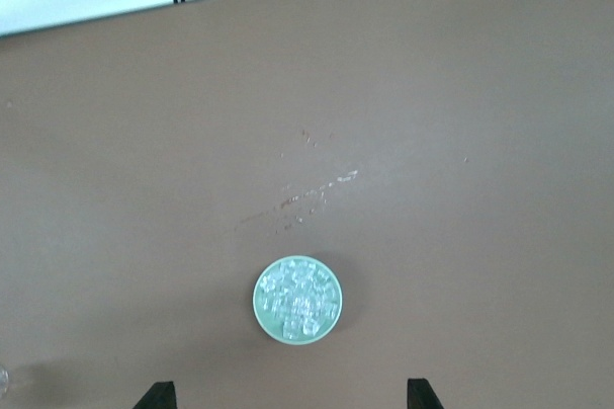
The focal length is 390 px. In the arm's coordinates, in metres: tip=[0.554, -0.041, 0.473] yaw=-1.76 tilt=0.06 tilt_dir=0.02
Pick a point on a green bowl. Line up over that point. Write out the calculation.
Green bowl: pixel (298, 293)
Where the gripper would land: (312, 267)
Gap right in the picture ≈ -0.021 m
Gap up in the picture ≈ -0.040 m
Picture right, in the arm's axes = (cos(yaw), sin(yaw)) = (cos(-1.76), sin(-1.76)) = (-0.188, -0.982)
Picture up, in the arm's axes = (-sin(yaw), cos(yaw)) = (0.982, -0.188)
Move = gap right × picture right + gap up × picture up = -0.021 × (-0.188, -0.982) + (-0.040) × (0.982, -0.188) = (-0.035, 0.028) m
New position = tip + move = (0.554, -0.041) + (-0.035, 0.028) = (0.519, -0.013) m
Length of the move = √((-0.035)² + 0.028²) = 0.045 m
Lined up to begin with (within 0.02 m)? 0.045 ≥ 0.02, so no
